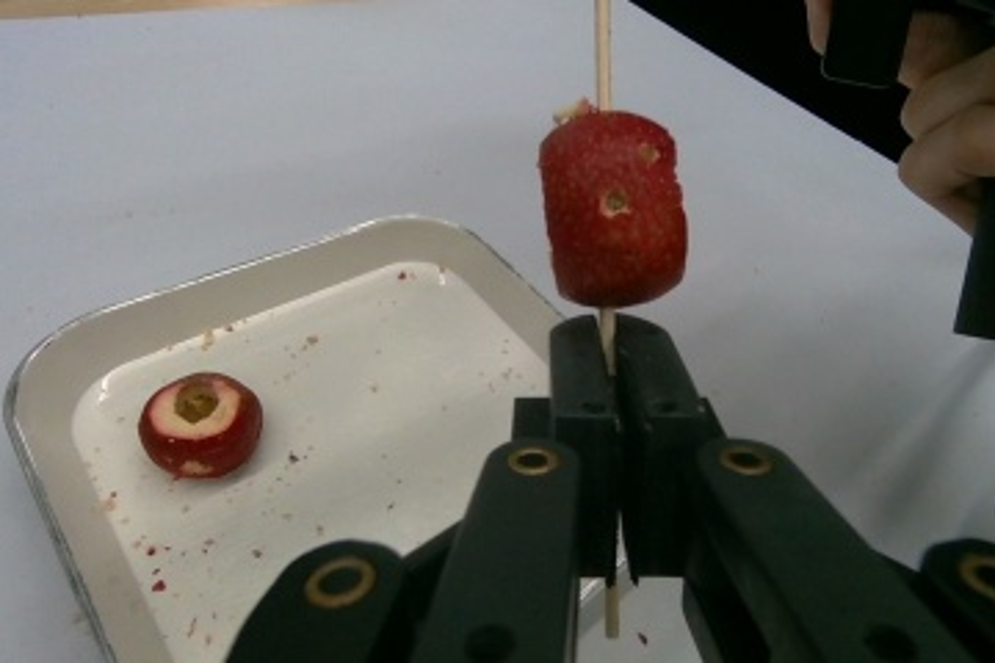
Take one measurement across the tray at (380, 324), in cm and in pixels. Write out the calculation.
Physical span ≈ 15.1 cm
Edges: (50, 530), (559, 316)
Span in pixels = sqrt((559 - 50)^2 + (530 - 316)^2) = 552 px
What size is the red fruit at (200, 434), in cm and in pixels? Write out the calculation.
Physical span ≈ 2.8 cm
Edges: (200, 374), (200, 476)
Span in pixels = 476 - 374 = 102 px
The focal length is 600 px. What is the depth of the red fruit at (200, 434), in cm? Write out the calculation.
Depth = focal length * physical span / span in pixels = 600 * 2.8 / 102 = 16.5 cm
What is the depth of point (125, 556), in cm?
14.7
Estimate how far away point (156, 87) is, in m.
0.292
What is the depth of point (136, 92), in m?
0.285
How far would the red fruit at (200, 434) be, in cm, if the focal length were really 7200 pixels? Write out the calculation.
Depth = focal length * physical span / span in pixels = 7200 * 2.8 / 102 = 197.6 cm
